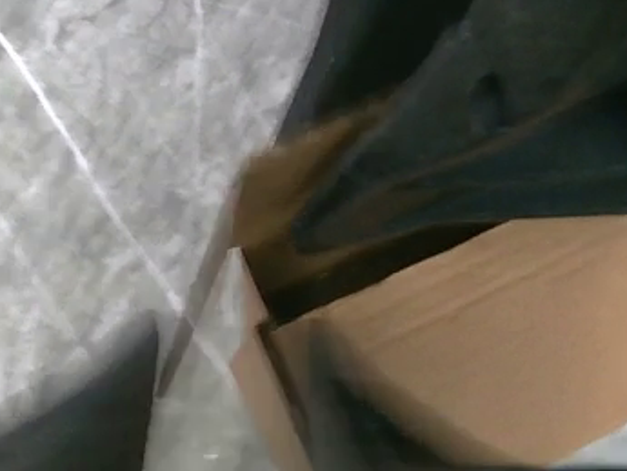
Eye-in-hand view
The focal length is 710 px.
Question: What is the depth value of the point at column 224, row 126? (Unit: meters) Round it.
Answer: That's 0.30 m.

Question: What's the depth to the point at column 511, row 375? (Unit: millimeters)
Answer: Around 174 mm.

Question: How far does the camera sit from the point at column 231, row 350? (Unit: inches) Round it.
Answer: 11 in, roughly.

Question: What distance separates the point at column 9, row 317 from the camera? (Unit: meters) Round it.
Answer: That's 0.27 m.

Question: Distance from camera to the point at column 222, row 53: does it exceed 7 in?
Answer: yes

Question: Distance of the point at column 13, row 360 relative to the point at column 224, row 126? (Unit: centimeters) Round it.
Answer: My estimate is 13 cm.

